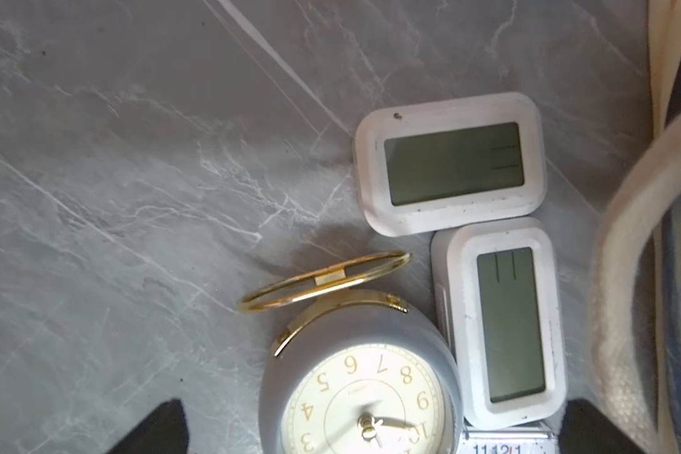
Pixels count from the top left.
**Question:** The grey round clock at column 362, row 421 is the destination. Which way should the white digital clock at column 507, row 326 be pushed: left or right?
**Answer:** left

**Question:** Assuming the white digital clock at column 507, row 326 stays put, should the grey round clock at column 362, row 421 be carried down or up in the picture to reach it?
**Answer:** up

